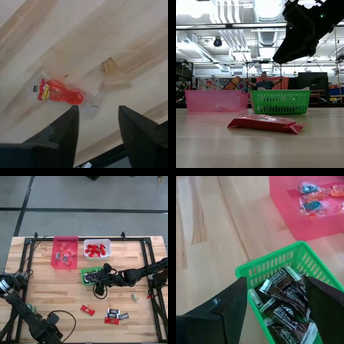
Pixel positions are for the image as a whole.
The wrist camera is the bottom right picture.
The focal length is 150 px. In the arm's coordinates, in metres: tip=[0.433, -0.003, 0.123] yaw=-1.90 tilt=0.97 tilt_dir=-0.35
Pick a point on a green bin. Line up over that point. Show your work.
Green bin: at (258, 270)
Spot straight below the gripper: (272, 321)
Error right in the image ~ -0.019 m
Error up in the image ~ 0.063 m
Image right, in the arm's axes = (cos(yaw), sin(yaw)) = (cos(-1.90), sin(-1.90)) = (-0.323, -0.946)
Image up, in the arm's axes = (-sin(yaw), cos(yaw)) = (0.946, -0.323)
Move = error right * image right + error up * image up = -0.019 * (-0.323, -0.946) + 0.063 * (0.946, -0.323) = (0.066, -0.002) m
Target = tip + move = (0.433, -0.003) + (0.066, -0.002) = (0.499, -0.005) m
Distance to move = sqrt(0.066**2 + (-0.002)**2) = 0.066 m
Lined up to begin with (within 0.02 m)? 0.066 >= 0.02, so no
